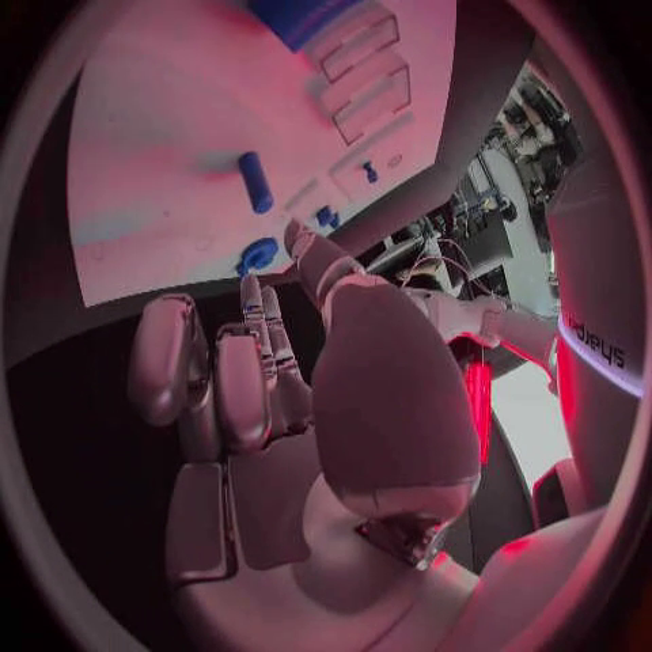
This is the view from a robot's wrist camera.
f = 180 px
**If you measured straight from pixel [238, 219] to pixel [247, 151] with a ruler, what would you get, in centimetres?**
7.8 centimetres

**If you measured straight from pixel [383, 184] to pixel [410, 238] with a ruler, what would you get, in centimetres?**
151.1 centimetres

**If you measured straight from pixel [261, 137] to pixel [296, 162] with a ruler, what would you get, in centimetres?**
4.9 centimetres

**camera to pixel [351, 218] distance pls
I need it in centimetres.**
34.3 centimetres

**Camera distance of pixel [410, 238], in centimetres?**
150.5 centimetres

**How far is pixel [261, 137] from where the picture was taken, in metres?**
0.108 metres

